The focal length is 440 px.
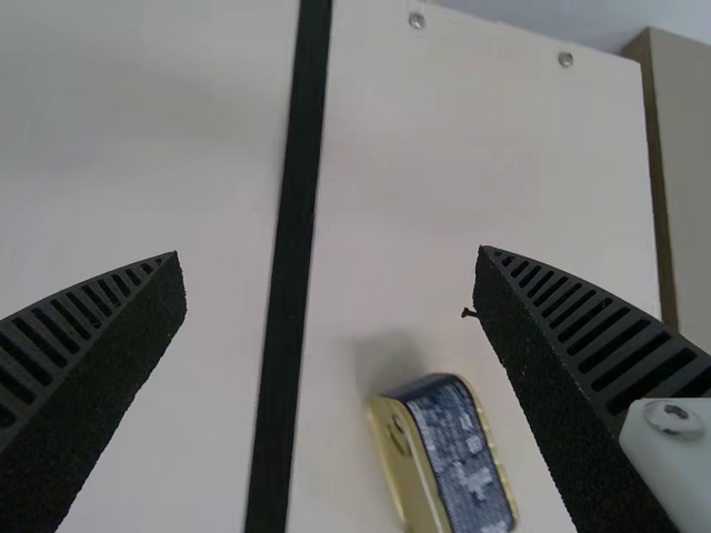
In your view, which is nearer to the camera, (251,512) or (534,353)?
(534,353)

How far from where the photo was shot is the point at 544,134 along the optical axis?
358 mm

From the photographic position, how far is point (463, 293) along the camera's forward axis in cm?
31.2

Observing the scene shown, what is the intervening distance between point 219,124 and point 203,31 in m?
0.070

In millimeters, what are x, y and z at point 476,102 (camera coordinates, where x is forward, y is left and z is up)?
(346, -95, 130)

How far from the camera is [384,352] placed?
0.289 meters

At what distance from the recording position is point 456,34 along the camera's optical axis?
35.3 cm

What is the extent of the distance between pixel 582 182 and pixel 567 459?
338mm

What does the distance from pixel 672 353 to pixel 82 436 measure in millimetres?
103

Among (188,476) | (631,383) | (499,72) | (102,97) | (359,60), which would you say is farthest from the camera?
(499,72)

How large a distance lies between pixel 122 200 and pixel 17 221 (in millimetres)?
56

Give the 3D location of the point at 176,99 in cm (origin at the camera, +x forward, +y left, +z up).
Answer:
(28.3, 11.8, 10.9)

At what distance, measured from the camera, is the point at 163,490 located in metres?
0.241

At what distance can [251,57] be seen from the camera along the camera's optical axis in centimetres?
30.2

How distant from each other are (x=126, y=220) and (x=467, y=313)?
0.227 meters

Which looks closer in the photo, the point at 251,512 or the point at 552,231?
the point at 251,512

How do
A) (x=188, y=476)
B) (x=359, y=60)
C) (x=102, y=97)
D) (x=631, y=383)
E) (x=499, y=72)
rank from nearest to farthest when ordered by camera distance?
(x=631, y=383)
(x=188, y=476)
(x=102, y=97)
(x=359, y=60)
(x=499, y=72)

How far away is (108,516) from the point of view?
0.761 feet

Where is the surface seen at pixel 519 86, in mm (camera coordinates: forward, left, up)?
(360, -135, 150)

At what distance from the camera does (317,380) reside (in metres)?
0.274

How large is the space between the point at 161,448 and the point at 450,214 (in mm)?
240

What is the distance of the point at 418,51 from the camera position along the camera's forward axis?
0.340 metres

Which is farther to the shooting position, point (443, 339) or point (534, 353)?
point (443, 339)
